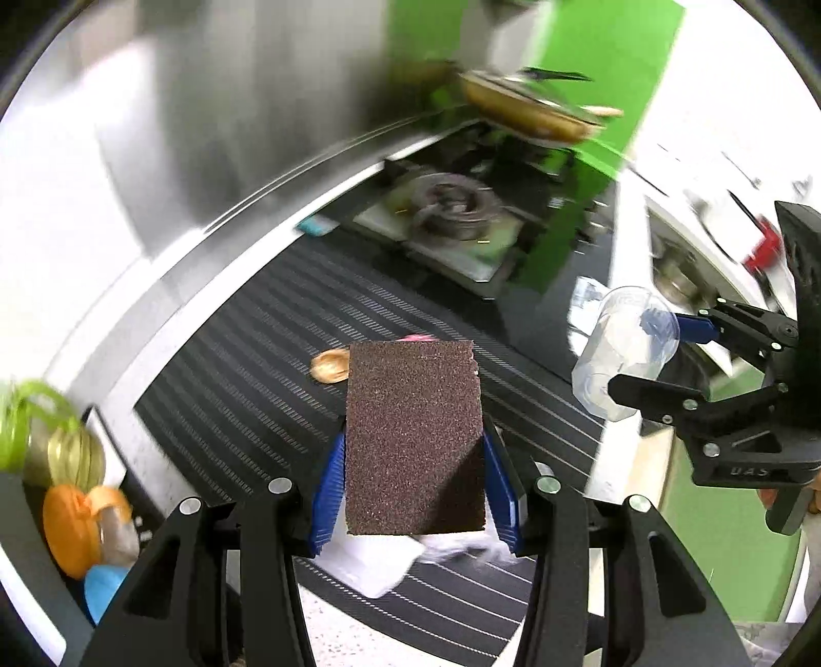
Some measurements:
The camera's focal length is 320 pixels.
how wide the dark brown sponge block is? (Unit: inches) Number only.
Answer:
1.8
